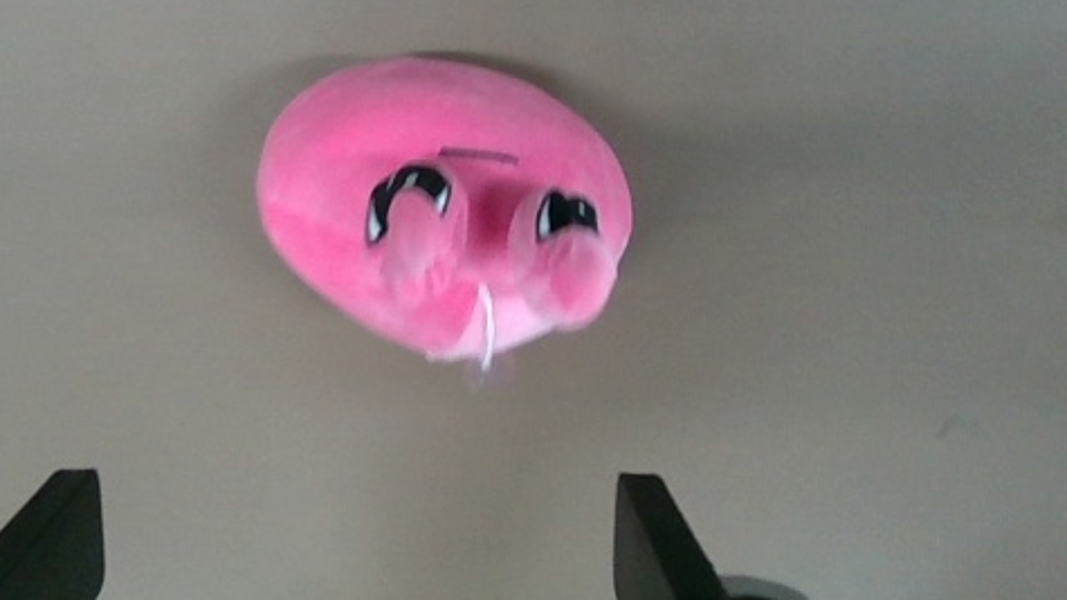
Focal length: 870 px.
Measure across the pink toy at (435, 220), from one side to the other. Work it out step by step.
True span ≈ 13.9 cm
Edge pixels: (386, 338), (498, 73)
Apparent span = √((498 − 386)² + (338 − 73)²) = 288 px
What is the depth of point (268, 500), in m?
0.597
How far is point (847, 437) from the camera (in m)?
0.584
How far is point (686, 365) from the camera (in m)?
0.565
